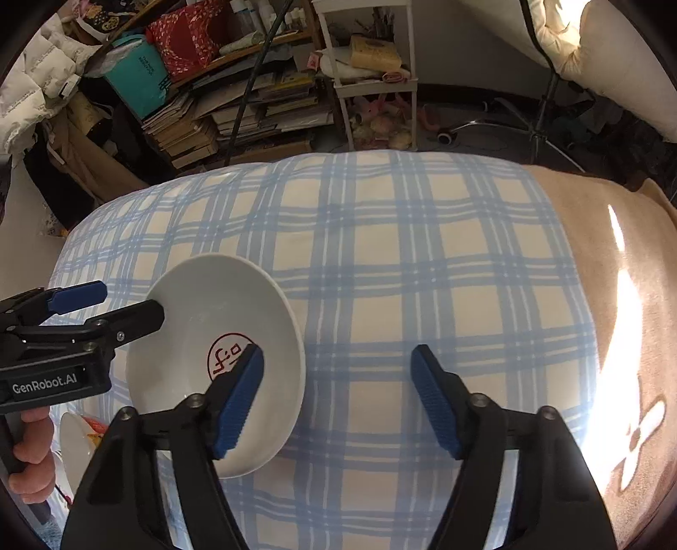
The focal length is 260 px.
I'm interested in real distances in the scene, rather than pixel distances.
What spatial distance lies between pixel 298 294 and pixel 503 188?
177mm

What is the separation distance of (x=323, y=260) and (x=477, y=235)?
0.10 meters

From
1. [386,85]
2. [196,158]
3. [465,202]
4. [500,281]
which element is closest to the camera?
[500,281]

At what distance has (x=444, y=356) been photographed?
12.5 centimetres

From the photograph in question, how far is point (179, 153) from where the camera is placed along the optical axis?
771 millimetres

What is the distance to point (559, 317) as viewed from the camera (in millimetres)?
117

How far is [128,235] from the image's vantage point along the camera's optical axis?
228 mm

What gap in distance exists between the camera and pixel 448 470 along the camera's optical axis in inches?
3.87

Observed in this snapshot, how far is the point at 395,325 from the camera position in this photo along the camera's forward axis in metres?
0.14

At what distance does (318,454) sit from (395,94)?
3.298ft

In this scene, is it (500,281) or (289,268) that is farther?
(289,268)

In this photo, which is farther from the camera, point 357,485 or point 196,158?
point 196,158

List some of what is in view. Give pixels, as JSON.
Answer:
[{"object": "tan blanket", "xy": [614, 296]}, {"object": "white dish", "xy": [78, 449]}]

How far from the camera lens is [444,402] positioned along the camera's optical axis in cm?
7.7

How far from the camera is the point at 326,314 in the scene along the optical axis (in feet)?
0.51

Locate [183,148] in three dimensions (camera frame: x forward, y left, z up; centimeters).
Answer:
(75.2, 56.9, 49.1)

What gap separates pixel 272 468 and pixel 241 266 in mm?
117

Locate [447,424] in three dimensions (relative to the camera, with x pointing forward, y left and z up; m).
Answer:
(0.072, -0.037, -0.048)
